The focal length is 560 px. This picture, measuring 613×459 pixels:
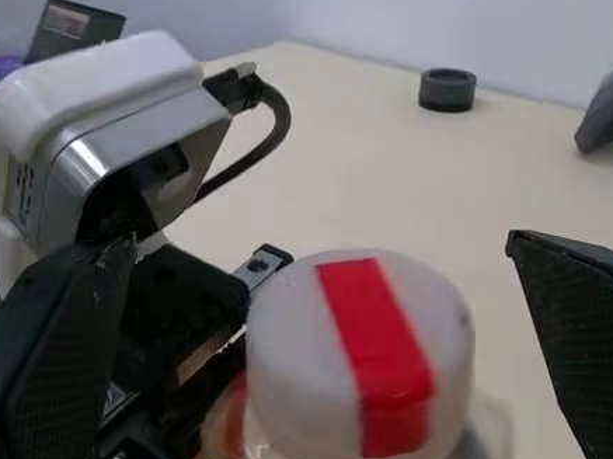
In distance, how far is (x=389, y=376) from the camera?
89 mm

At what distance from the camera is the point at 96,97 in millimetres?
105

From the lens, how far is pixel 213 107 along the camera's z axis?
121 mm

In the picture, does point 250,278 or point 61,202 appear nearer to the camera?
point 61,202

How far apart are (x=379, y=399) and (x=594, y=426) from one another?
3.0 centimetres

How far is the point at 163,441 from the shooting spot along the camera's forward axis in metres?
0.131

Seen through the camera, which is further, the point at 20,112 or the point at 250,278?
the point at 250,278

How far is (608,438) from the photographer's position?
7.9 centimetres

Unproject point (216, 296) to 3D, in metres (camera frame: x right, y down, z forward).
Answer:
(-0.024, 0.018, 0.150)

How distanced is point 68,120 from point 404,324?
7.3 centimetres

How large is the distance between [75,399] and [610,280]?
7.5cm

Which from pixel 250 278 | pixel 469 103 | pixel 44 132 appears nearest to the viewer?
pixel 44 132

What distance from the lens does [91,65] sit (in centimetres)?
10.9

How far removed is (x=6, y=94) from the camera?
102mm

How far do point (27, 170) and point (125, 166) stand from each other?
0.020 m

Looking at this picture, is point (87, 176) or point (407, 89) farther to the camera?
point (407, 89)

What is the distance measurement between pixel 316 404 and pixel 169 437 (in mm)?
59

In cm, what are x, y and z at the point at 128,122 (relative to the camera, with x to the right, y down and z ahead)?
(-3.6, -2.2, 10.8)

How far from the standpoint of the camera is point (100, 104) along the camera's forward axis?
106 millimetres

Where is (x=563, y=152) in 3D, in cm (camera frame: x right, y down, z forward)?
(24.0, -7.3, 53.0)

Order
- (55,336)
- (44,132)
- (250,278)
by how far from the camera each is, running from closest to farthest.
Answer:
(55,336), (44,132), (250,278)

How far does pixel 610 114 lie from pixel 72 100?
0.511 meters

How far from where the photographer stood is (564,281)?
0.089m
